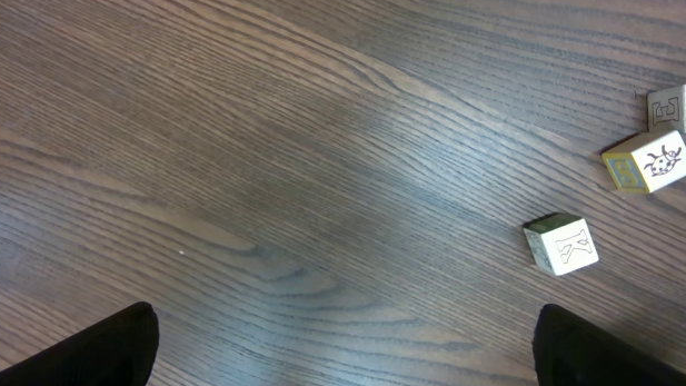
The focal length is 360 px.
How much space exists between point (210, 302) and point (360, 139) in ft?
0.561

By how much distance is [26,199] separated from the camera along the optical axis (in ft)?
0.928

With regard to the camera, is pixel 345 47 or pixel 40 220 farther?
pixel 40 220

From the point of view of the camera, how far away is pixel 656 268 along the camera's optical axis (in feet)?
0.856

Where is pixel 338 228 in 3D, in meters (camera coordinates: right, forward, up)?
(-0.003, 0.271, -0.027)

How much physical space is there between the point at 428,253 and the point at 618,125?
0.162 metres

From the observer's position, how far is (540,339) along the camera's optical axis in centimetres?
8.6

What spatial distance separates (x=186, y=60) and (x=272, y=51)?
0.217ft

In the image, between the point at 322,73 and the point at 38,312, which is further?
the point at 38,312

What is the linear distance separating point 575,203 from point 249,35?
26.7 centimetres

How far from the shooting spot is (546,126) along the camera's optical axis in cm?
25.9

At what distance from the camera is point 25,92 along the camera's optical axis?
10.90 inches

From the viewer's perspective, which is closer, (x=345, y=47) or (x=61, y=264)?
(x=345, y=47)

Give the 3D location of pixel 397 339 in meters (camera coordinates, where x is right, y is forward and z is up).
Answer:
(0.042, 0.275, -0.112)

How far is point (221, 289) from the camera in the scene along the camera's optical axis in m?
0.279

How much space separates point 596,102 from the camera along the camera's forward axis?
25.6 centimetres

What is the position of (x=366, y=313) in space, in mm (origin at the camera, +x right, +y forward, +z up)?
(18, 275, -92)

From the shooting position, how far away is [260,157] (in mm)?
271

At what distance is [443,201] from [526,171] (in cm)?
6.3

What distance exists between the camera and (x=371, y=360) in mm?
277

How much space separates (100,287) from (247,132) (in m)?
0.173
